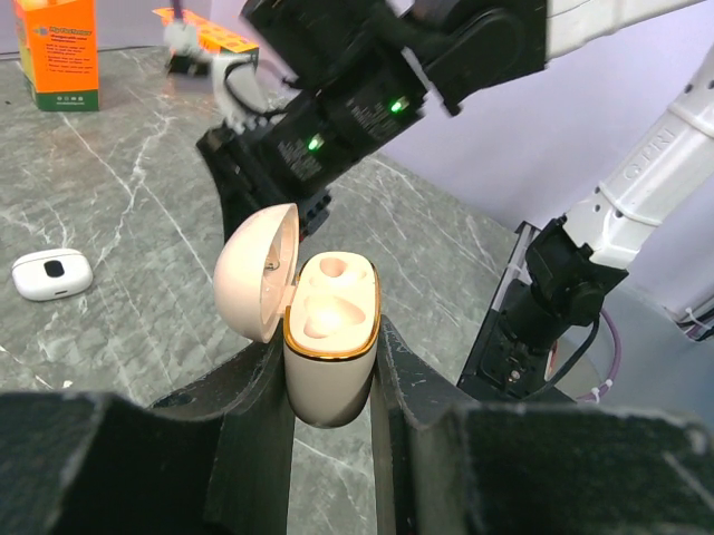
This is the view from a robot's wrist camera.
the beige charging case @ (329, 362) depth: 3.8 inches
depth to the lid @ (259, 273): 3.9 inches
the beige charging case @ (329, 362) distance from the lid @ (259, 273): 1.0 inches
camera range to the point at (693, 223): 24.9 inches
